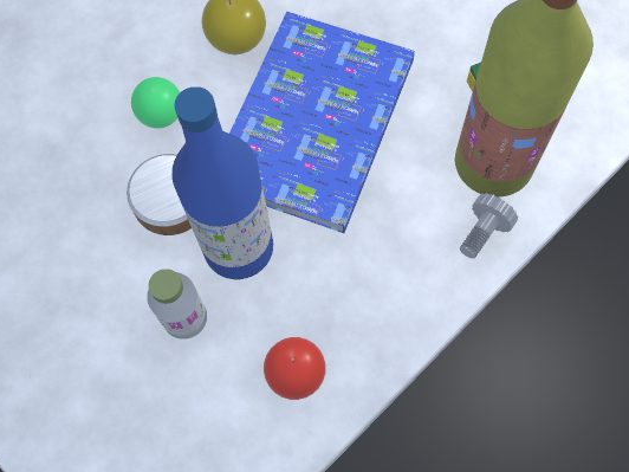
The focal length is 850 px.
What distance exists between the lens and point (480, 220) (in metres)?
0.887

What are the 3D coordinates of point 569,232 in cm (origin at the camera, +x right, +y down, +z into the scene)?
(54.5, -0.8, 181.7)

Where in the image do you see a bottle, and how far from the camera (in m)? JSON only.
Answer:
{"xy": [220, 191], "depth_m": 0.714}

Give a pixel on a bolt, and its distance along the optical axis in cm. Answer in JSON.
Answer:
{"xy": [487, 222], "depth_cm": 88.2}

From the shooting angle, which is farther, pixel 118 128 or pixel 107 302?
pixel 118 128

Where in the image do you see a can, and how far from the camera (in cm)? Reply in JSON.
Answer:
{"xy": [156, 196], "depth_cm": 90.1}

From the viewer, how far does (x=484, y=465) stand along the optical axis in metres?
1.646

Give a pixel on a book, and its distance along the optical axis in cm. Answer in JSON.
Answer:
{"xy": [321, 116], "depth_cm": 94.7}

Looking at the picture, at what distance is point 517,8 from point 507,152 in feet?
0.545

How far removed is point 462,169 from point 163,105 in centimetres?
33.2

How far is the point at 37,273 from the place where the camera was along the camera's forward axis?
91.0 centimetres

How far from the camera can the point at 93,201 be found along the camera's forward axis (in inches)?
36.99

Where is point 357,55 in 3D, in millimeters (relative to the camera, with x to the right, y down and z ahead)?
(49, -207, 975)

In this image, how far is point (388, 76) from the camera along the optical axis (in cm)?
96.4

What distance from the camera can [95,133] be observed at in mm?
971

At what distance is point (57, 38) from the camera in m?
1.019

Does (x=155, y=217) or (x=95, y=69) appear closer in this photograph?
(x=155, y=217)

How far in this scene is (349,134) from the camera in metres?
0.938

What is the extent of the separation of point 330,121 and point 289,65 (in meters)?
0.086

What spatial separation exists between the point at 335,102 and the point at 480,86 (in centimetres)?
21.5
